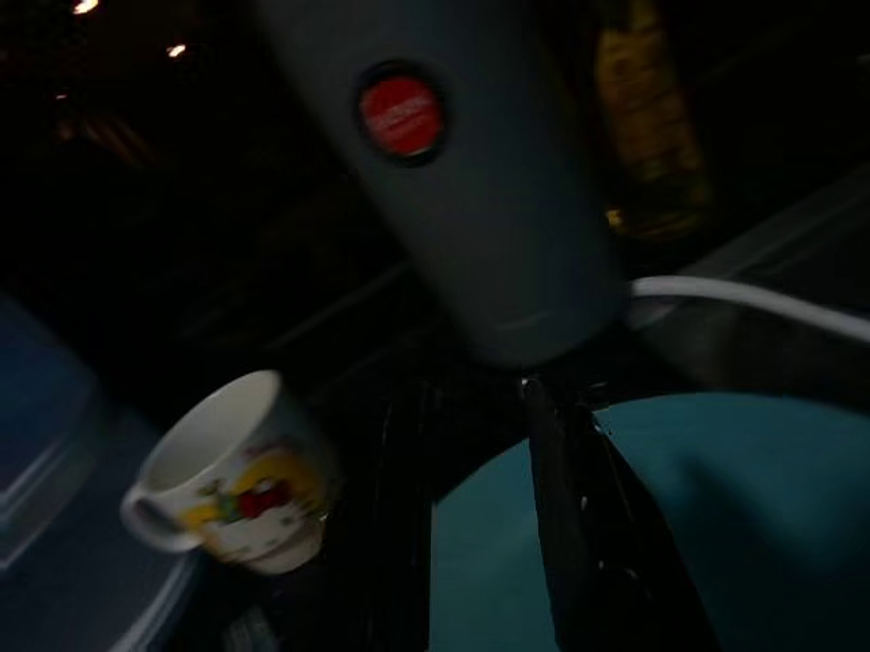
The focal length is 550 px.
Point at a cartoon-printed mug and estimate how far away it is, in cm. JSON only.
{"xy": [237, 470], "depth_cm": 25.9}
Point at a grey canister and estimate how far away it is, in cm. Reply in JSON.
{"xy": [462, 175], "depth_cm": 26.2}
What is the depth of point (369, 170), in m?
0.28
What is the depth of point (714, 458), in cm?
19.6
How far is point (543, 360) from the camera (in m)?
0.32
